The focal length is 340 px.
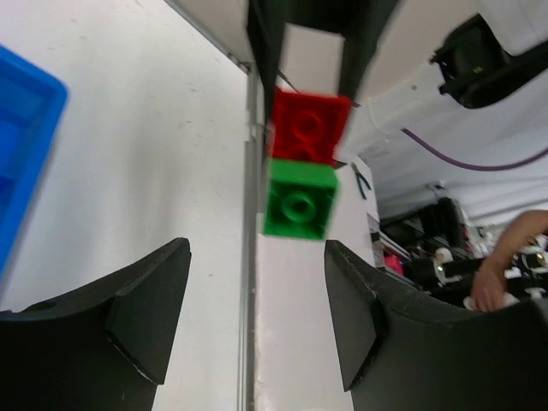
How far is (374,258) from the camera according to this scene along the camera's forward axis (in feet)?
3.164

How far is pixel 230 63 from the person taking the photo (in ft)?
2.213

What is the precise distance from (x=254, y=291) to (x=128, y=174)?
256mm

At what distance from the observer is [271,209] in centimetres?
15.1

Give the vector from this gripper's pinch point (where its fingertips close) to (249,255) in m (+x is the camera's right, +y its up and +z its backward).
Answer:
(-0.024, -0.059, -0.394)

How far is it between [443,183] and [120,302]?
112.70 inches

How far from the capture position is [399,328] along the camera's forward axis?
0.209ft

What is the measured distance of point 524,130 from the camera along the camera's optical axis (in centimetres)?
113.3

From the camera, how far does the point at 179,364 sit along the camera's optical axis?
0.389m

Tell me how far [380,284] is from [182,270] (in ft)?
0.273

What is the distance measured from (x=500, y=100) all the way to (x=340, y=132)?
37.6cm

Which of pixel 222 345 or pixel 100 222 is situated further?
pixel 222 345

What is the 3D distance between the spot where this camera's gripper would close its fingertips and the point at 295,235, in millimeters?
20

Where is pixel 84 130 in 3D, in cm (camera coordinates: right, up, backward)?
(-21.0, 9.0, -38.3)

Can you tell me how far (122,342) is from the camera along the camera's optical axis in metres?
0.084

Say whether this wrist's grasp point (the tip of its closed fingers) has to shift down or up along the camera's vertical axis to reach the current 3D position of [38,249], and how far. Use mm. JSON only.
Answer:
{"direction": "down", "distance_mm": 21}

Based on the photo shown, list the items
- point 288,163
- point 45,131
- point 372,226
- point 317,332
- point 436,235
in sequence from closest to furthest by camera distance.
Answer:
point 288,163
point 45,131
point 317,332
point 372,226
point 436,235

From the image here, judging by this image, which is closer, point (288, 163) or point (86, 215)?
point (288, 163)

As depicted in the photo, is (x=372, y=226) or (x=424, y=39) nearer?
(x=424, y=39)

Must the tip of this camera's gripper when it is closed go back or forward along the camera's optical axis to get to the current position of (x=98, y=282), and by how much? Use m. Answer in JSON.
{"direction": "back", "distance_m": 0.055}

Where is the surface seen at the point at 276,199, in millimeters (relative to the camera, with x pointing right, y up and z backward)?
(4, 4, -149)

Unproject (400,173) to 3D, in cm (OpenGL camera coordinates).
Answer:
(53.4, 14.2, -134.8)

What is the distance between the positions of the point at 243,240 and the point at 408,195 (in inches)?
96.99

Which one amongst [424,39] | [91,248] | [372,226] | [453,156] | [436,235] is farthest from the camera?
[436,235]

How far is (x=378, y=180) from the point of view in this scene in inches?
54.03

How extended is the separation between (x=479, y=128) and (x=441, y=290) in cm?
56.3

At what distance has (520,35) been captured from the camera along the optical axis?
1.110 feet
